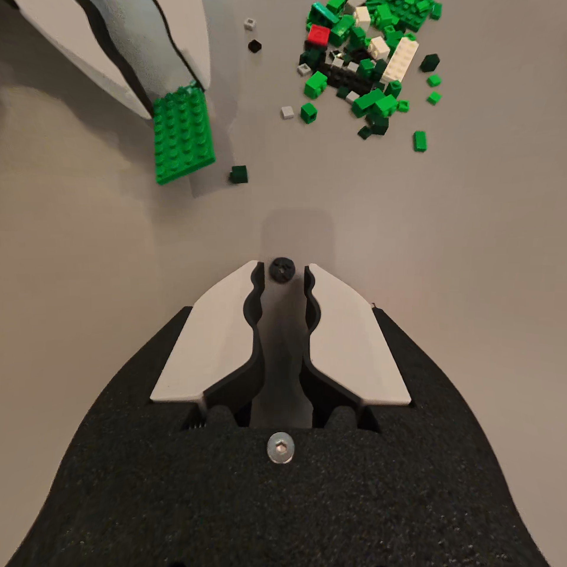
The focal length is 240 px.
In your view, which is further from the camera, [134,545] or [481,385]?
[481,385]

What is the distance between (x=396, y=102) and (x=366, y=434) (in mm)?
225

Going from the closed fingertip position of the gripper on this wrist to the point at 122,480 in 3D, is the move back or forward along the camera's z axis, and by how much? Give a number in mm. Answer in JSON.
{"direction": "back", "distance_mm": 99}

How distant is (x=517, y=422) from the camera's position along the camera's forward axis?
0.463 feet

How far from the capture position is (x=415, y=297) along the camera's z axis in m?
0.155

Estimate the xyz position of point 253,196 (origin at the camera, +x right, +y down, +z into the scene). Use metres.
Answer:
(-0.021, -0.060, 0.165)

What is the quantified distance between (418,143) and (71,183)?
0.808 feet

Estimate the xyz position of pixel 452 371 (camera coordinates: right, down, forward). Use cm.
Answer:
(10.3, 5.4, 14.6)

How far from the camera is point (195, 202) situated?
0.161 m

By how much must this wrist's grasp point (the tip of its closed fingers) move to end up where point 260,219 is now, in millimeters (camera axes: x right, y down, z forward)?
(-16, -33, 18)

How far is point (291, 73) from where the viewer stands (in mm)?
192

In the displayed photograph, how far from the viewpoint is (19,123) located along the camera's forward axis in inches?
6.53

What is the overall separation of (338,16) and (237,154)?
161 millimetres

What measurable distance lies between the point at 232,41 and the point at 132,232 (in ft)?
0.589

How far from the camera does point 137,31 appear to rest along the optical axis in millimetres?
192

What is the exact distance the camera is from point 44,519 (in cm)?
4.3

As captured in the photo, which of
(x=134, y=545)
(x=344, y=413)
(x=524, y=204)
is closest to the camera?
(x=134, y=545)

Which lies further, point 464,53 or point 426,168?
point 464,53

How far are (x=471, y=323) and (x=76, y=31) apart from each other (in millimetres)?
260

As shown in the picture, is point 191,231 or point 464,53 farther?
point 464,53

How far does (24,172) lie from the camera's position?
0.158 m

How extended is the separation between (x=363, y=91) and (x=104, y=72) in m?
0.173

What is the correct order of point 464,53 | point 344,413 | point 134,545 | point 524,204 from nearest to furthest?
point 134,545 < point 344,413 < point 524,204 < point 464,53

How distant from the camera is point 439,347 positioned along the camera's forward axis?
149 millimetres

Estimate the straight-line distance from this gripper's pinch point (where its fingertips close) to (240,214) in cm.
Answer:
5.1

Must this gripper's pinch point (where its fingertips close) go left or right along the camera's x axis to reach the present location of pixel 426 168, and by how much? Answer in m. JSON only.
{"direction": "right", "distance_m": 0.107}

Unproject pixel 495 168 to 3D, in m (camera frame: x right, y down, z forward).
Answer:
(0.163, -0.088, 0.182)
